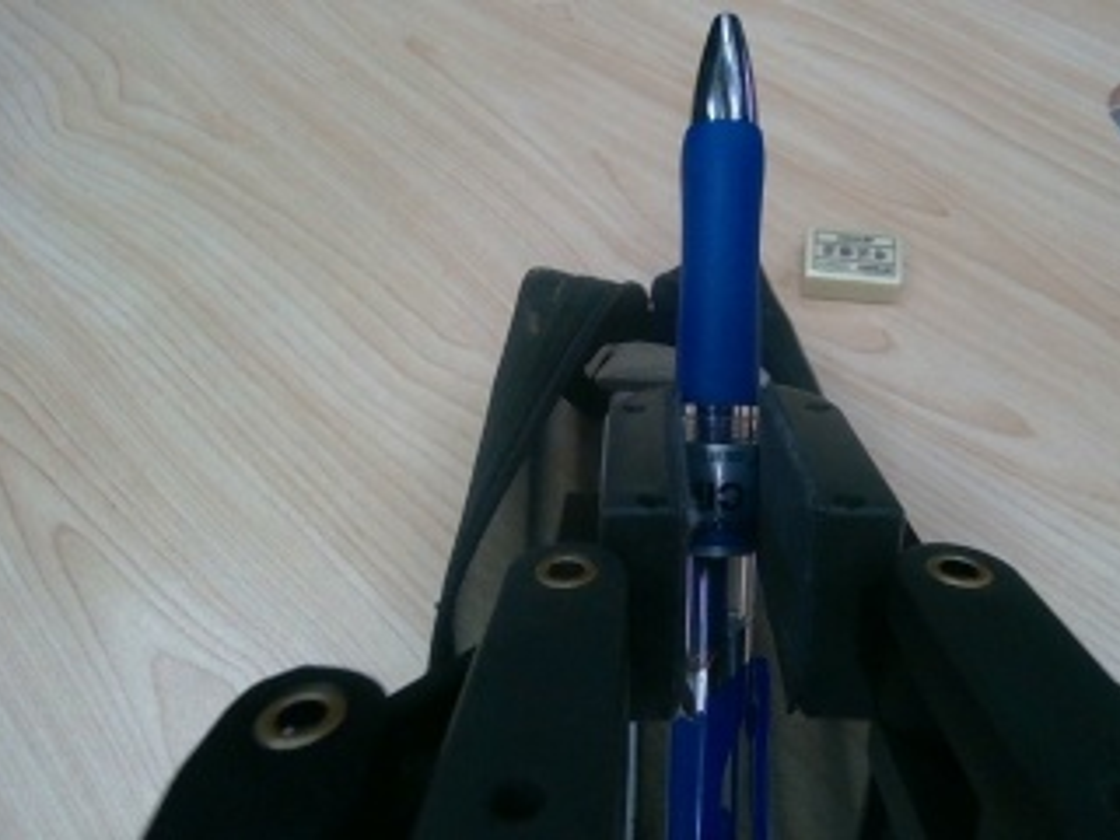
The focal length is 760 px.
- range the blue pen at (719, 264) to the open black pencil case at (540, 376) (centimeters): 7.6
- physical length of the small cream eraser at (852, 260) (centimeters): 3.2
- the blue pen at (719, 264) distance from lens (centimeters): 10.6
